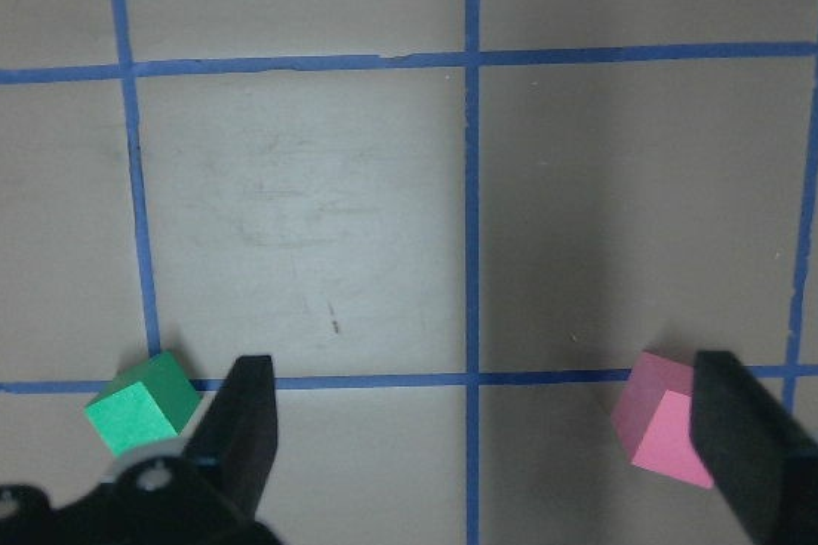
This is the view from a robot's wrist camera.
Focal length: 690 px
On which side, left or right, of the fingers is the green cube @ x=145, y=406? Left
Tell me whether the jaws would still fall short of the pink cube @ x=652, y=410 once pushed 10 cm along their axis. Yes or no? Yes
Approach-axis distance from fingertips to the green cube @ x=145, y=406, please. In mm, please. 298 mm
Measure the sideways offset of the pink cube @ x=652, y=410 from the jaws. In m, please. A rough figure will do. 0.13 m right
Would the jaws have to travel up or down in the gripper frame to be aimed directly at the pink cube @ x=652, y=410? Down
